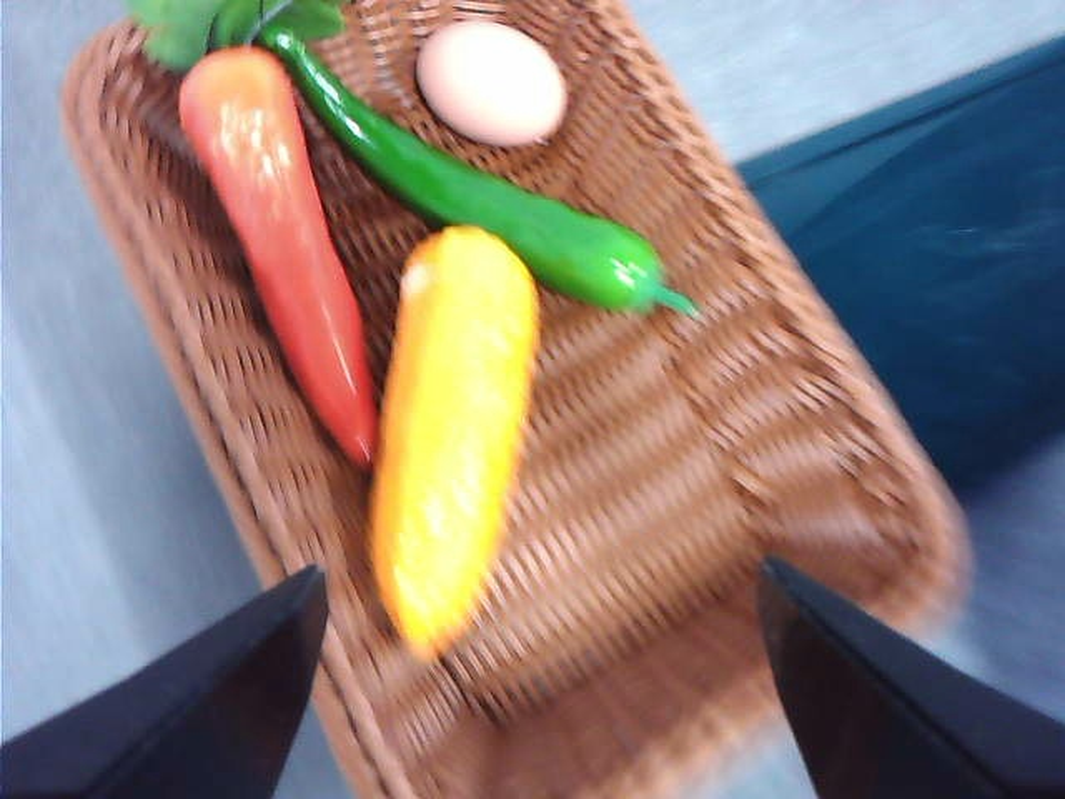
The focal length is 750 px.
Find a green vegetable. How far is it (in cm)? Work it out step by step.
Location: (586, 257)
Opposite edges: (300, 87), (665, 305)
Span in pixels = sqrt((665 - 300)**2 + (305 - 87)**2) = 425 px
True span ~ 15.8 cm
Distance from the camera = focal length * true span / span in pixels = 750 * 15.8 / 425 = 27.9 cm
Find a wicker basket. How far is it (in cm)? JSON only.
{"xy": [693, 448], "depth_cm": 29.5}
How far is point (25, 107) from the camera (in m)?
0.322
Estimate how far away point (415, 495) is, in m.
0.236
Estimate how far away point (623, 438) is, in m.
0.294
